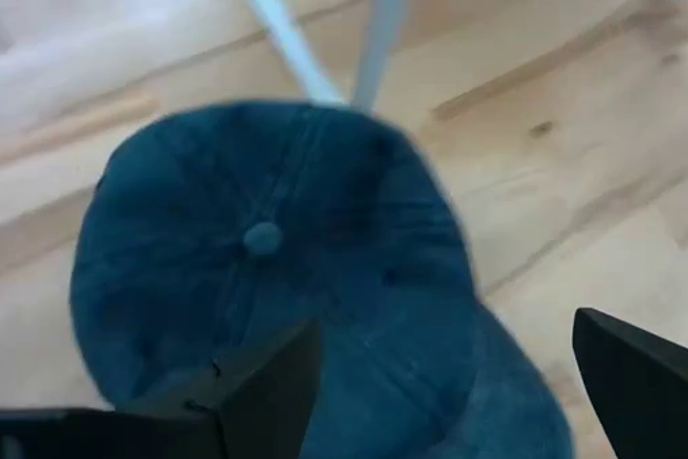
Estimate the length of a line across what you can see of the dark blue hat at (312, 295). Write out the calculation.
True span ≈ 17.3 cm
Edges: (71, 295), (474, 295)
Span in pixels = 474 − 71 = 403 px
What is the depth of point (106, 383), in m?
0.174
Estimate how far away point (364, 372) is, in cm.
20.6
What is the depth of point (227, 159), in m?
0.201
